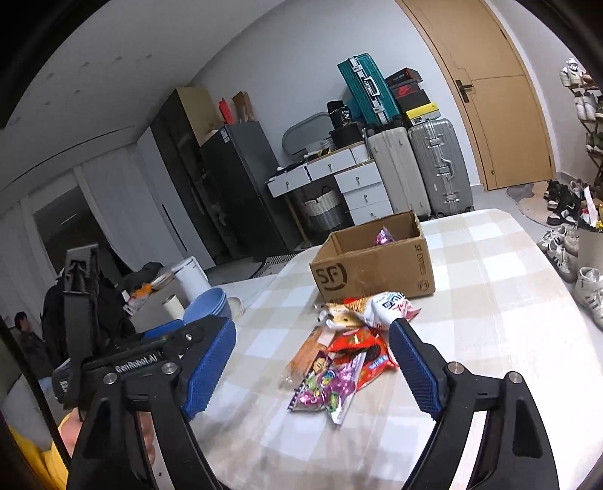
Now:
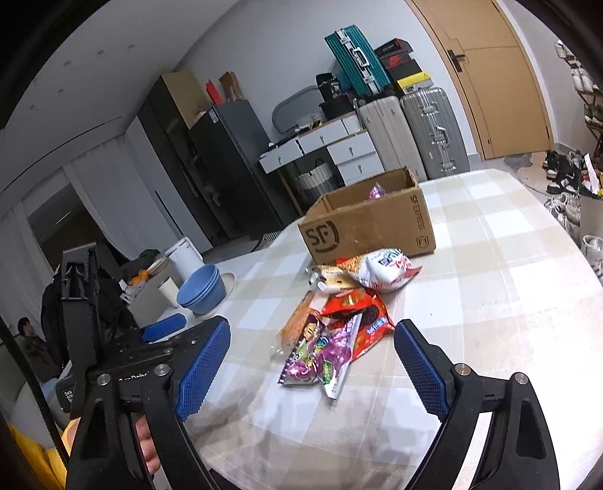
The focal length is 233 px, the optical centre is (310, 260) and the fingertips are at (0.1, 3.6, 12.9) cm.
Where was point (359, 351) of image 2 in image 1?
[361, 383]
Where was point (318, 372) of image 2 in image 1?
[326, 401]
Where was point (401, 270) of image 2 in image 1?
[403, 313]
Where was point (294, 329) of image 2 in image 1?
[303, 361]
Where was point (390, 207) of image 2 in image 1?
[396, 253]
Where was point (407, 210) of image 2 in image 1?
[411, 257]
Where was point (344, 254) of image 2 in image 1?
[351, 294]
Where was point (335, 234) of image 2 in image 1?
[344, 275]
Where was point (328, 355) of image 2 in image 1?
[335, 387]
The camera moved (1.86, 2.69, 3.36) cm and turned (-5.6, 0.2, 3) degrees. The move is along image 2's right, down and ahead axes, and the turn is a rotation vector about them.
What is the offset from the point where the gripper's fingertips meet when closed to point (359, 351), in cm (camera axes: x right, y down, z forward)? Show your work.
Same point in image 1: (361, 383)
Lens distortion: too large to triangulate
Estimated depth ~ 27.1 cm
Right of the camera ~ 6.1 cm
Down from the camera ~ 11.4 cm
Offset = (right, down, depth) - fingertips = (6.1, 11.4, 27.1) - (0.1, 3.6, 12.9) = (6.0, 7.8, 14.2) cm
Between the fingers? no
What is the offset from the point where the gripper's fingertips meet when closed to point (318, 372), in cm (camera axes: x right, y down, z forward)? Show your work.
Same point in image 1: (326, 401)
Lens distortion: too large to triangulate
Estimated depth ~ 24.5 cm
Right of the camera ~ 0.9 cm
Down from the camera ~ 12.9 cm
Offset = (right, down, depth) - fingertips = (0.9, 12.9, 24.5) - (0.1, 3.6, 12.9) = (0.8, 9.3, 11.6) cm
Between the fingers? no
